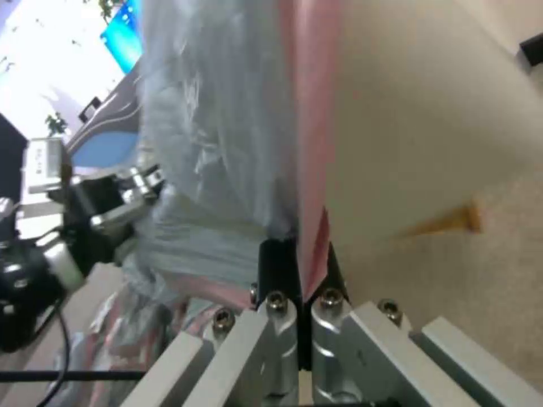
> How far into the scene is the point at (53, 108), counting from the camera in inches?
191.1
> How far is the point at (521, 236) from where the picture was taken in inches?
18.8
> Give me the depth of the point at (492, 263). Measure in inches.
18.9
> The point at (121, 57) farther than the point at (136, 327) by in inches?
171.3
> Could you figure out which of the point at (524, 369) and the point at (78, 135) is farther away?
point at (78, 135)
